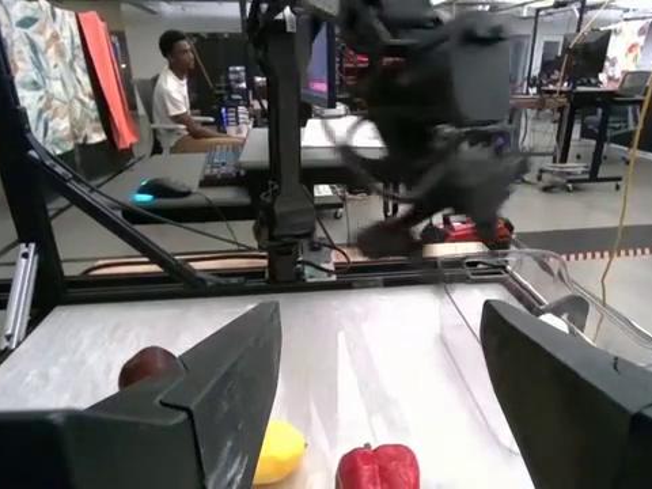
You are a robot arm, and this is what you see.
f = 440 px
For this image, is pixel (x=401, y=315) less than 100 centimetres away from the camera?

yep

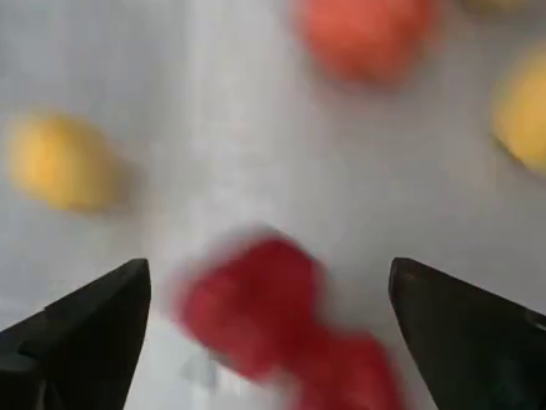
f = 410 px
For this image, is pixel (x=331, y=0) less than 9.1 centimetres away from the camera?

nope

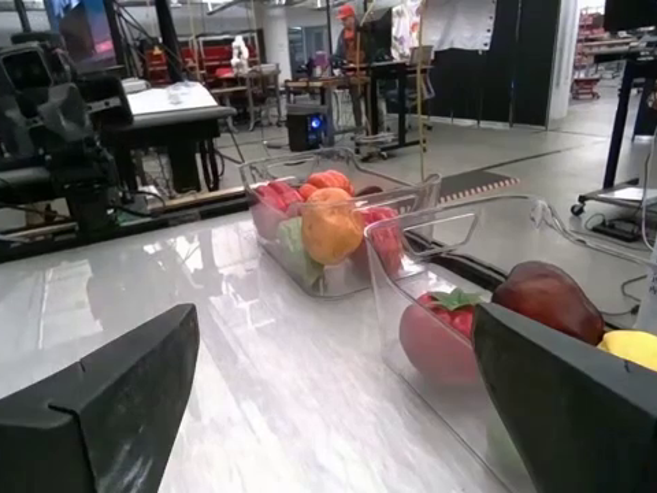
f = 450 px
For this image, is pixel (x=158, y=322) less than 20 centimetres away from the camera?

yep

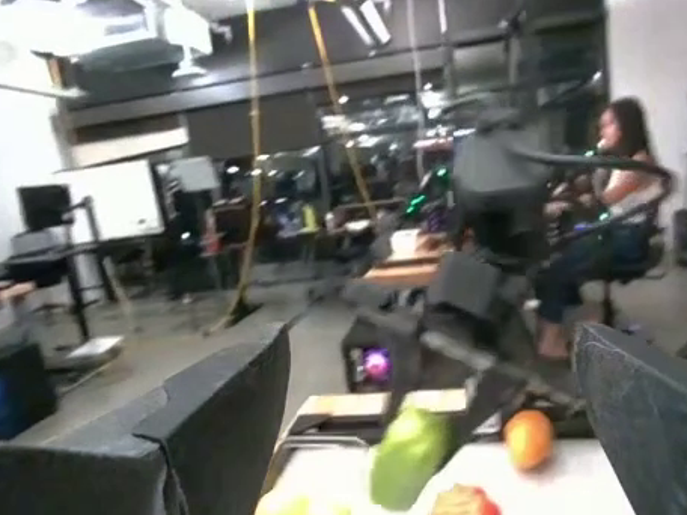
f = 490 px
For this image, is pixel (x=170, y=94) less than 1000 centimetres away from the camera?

yep

